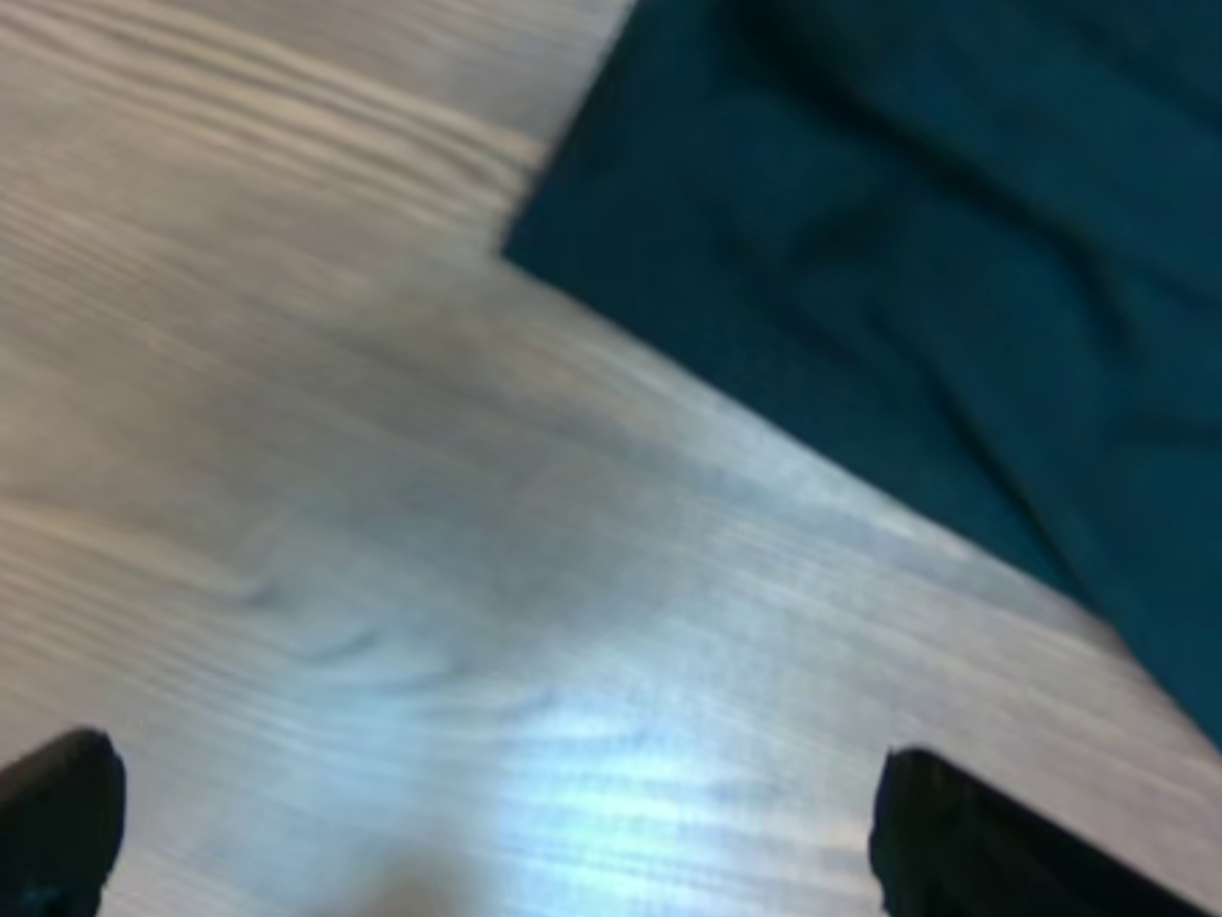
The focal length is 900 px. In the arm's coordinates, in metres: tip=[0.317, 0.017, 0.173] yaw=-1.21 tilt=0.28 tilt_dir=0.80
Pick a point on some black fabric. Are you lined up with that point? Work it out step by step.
Black fabric: pixel (967, 201)
Spot straight below the gripper: (571, 454)
Gap right in the image ≈ 0.106 m
Gap up in the image ≈ 0.075 m
Image right, in the arm's axes = (cos(yaw), sin(yaw)) = (cos(-1.21), sin(-1.21)) = (0.353, -0.936)
Image up, in the arm's axes = (-sin(yaw), cos(yaw)) = (0.936, 0.353)
Move = gap right × image right + gap up × image up = 0.106 × (0.353, -0.936) + 0.075 × (0.936, 0.353) = (0.108, -0.073) m
Goal = tip + move = (0.317, 0.017) + (0.108, -0.073) = (0.425, -0.056) m
Distance to move = √(0.108² + (-0.073)²) = 0.130 m
Lined up (within 0.02 m)? 0.130 ≥ 0.02, so no
